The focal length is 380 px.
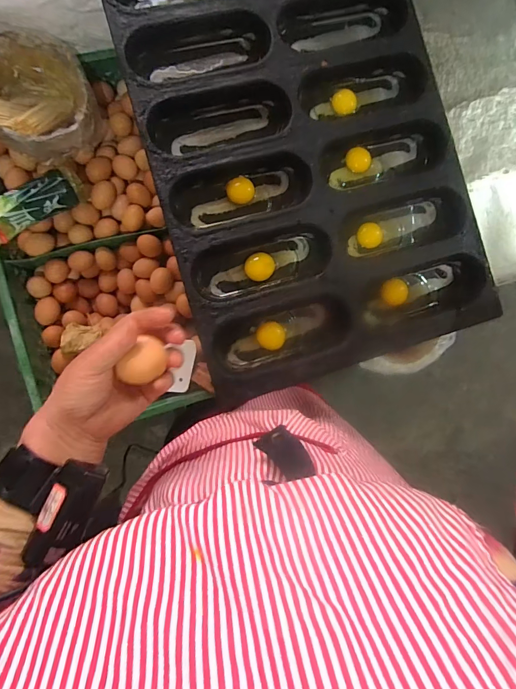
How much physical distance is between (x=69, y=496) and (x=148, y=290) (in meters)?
0.51

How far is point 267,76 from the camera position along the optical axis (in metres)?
0.45

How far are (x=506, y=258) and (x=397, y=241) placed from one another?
0.18 m

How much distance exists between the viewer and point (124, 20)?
428 mm

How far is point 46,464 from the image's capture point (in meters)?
0.32

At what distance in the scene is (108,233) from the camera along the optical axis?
0.72m

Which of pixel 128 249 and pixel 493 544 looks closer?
pixel 493 544

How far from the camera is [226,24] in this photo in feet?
1.48

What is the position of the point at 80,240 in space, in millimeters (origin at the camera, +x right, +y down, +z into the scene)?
(-339, -202, 718)

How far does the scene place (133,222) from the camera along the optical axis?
0.70 m

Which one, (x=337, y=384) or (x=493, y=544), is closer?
(x=493, y=544)

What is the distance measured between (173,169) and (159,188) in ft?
0.09

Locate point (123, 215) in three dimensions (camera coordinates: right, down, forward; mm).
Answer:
(-258, -252, 713)

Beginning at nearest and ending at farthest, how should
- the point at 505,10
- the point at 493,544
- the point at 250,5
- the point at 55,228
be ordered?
the point at 493,544, the point at 250,5, the point at 505,10, the point at 55,228

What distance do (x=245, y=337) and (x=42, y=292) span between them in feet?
1.43

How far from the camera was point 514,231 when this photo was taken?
54.2 centimetres

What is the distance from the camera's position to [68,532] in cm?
29.3

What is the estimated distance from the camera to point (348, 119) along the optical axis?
463 mm

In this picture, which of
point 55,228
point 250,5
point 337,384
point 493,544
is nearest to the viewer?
point 493,544

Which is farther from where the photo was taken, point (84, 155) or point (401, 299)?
point (84, 155)

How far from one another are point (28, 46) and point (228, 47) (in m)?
0.34

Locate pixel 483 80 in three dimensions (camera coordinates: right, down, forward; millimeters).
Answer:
(345, -404, 524)

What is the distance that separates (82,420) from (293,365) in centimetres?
25.4
